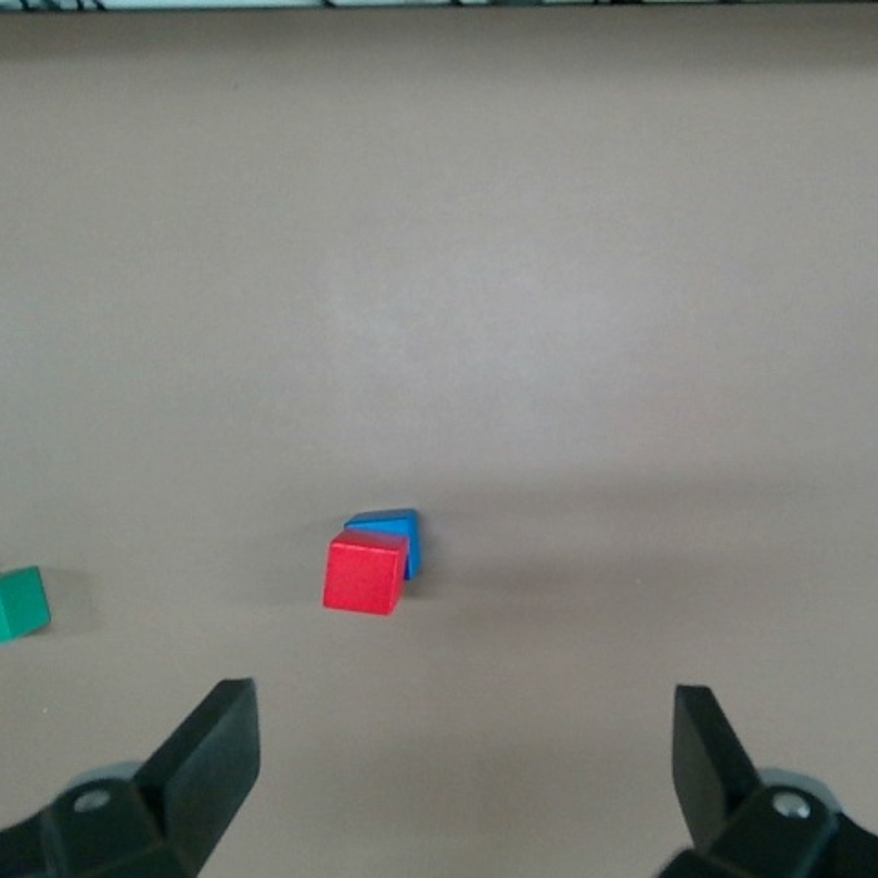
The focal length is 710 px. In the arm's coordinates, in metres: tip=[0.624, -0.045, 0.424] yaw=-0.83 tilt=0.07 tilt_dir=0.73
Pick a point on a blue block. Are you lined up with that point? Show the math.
Blue block: at (397, 522)
Where the gripper would land: (500, 488)
Gap right in the picture ≈ -0.079 m
Gap up in the picture ≈ -0.020 m
Picture right, in the arm's axes = (cos(yaw), sin(yaw)) = (cos(-0.83), sin(-0.83)) = (0.675, -0.738)
Picture up, in the arm's axes = (-sin(yaw), cos(yaw)) = (0.738, 0.675)
Move = gap right · picture right + gap up · picture up = -0.079 · (0.675, -0.738) + (-0.020) · (0.738, 0.675) = (-0.068, 0.045) m
Target = tip + move = (0.624, -0.045) + (-0.068, 0.045) = (0.556, 0.000) m
Length of the move = √((-0.068)² + 0.045²) = 0.082 m
Lined up (within 0.02 m)? 0.082 ≥ 0.02, so no
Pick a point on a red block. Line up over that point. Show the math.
Red block: at (364, 562)
Where the gripper would land: (500, 488)
Gap right in the picture ≈ -0.093 m
Gap up in the picture ≈ -0.040 m
Picture right, in the arm's axes = (cos(yaw), sin(yaw)) = (cos(-0.83), sin(-0.83)) = (0.675, -0.738)
Picture up, in the arm's axes = (-sin(yaw), cos(yaw)) = (0.738, 0.675)
Move = gap right · picture right + gap up · picture up = -0.093 · (0.675, -0.738) + (-0.040) · (0.738, 0.675) = (-0.092, 0.042) m
Target = tip + move = (0.624, -0.045) + (-0.092, 0.042) = (0.532, -0.003) m
Length of the move = √((-0.092)² + 0.042²) = 0.101 m
Already lined up (within 0.02 m)? 0.101 ≥ 0.02, so no
